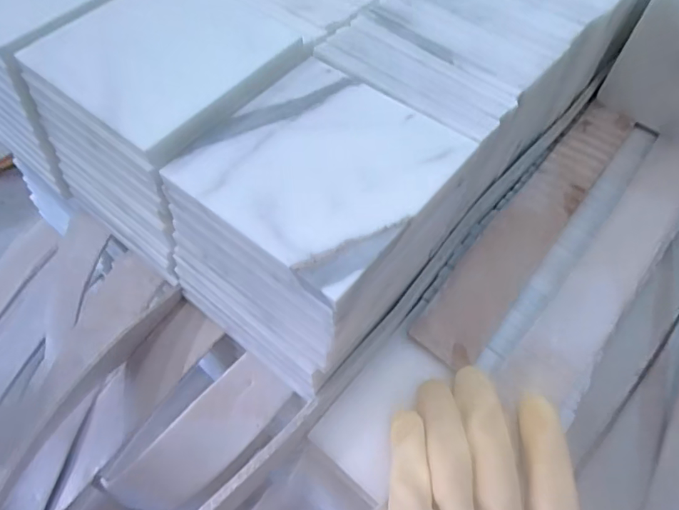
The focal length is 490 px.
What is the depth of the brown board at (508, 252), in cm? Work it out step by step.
Endpoints: (615, 111), (435, 356)
Physical size: about 19.7 cm
Size in the image = sqrt((615 - 435)^2 + (356 - 111)^2) = 304 px
Depth = focal length * physical size / size in the image = 490 * 19.7 / 304 = 31.8 cm
